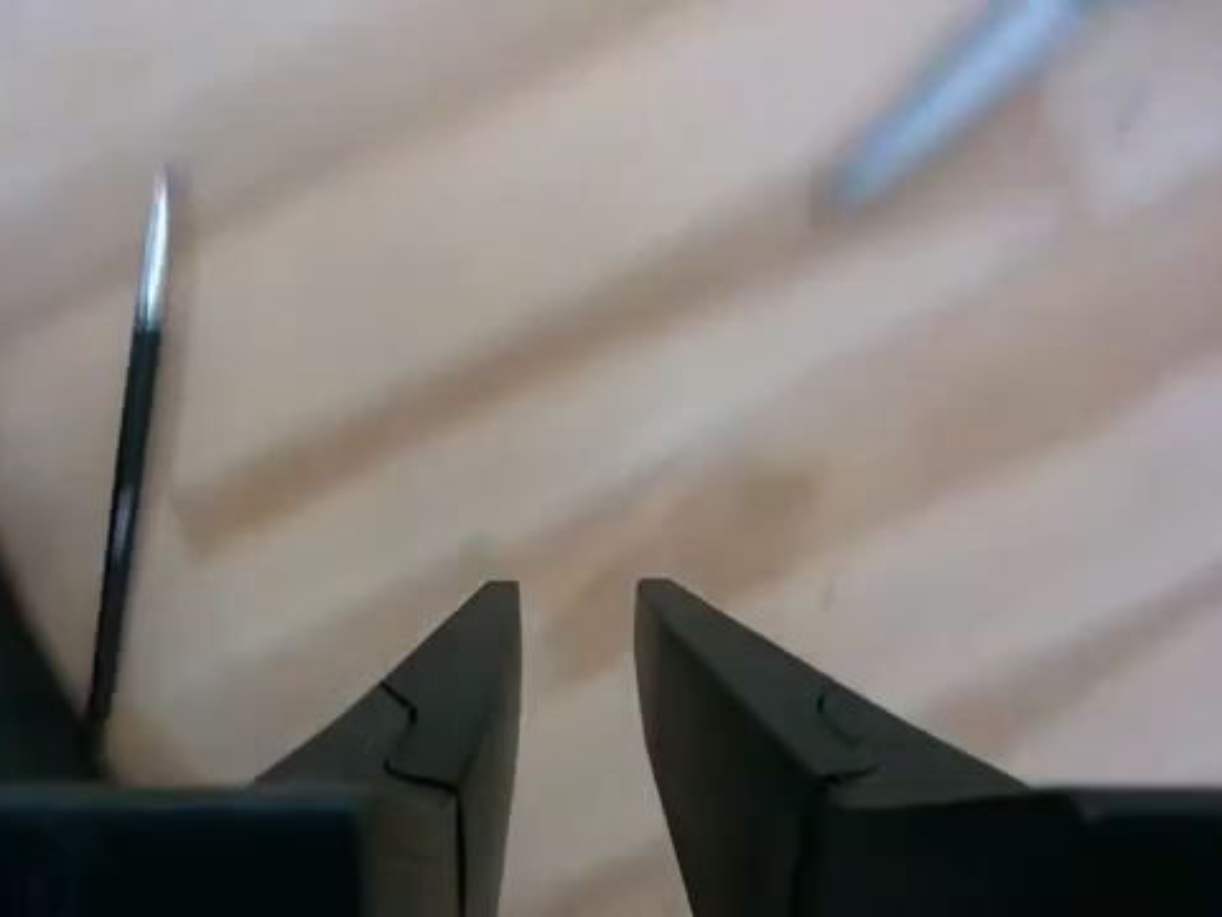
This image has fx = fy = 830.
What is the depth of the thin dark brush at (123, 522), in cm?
20.4
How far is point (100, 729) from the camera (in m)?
0.206
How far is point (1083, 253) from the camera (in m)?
0.191
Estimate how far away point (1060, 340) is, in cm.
19.3
